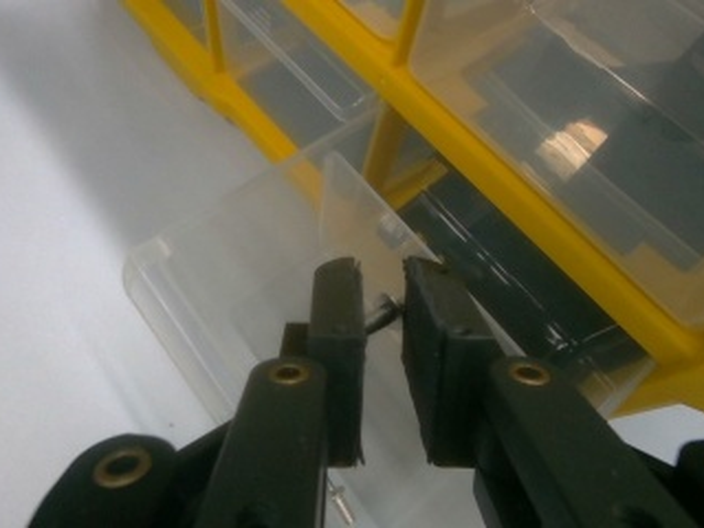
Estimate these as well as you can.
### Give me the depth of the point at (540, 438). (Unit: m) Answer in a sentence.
The point at (540, 438) has a depth from the camera of 0.059 metres.

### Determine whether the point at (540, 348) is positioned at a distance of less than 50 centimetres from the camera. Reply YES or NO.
YES

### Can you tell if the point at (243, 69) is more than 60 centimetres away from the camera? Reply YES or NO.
NO

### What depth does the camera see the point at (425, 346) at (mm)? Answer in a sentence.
The point at (425, 346) is at a depth of 85 millimetres.

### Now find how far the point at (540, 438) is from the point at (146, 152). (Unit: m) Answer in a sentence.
Measured point to point, the point at (146, 152) and the point at (540, 438) are 0.264 metres apart.

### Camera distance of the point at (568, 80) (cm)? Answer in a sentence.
From the viewpoint of this photo, the point at (568, 80) is 11.6 centimetres away.

